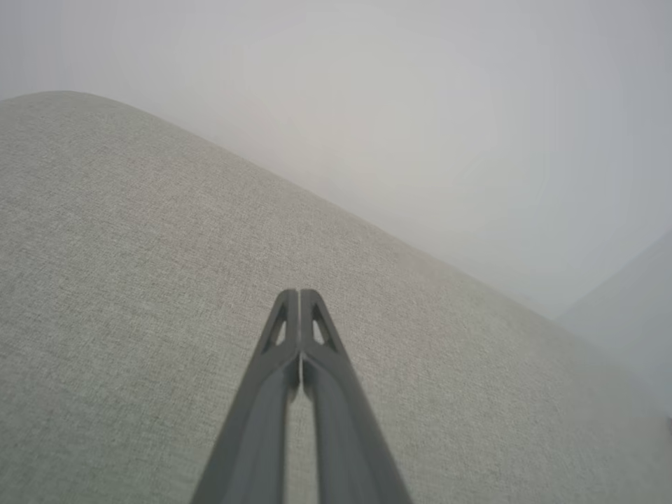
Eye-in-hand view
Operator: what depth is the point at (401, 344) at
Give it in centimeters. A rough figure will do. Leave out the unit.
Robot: 29
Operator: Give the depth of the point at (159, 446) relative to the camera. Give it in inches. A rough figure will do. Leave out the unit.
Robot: 6
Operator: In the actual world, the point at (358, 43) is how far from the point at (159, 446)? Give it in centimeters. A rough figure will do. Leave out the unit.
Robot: 53
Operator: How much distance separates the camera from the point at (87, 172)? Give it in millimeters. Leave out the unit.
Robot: 259
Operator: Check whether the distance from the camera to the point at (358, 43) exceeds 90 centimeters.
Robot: no
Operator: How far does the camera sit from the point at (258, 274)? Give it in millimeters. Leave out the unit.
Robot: 267
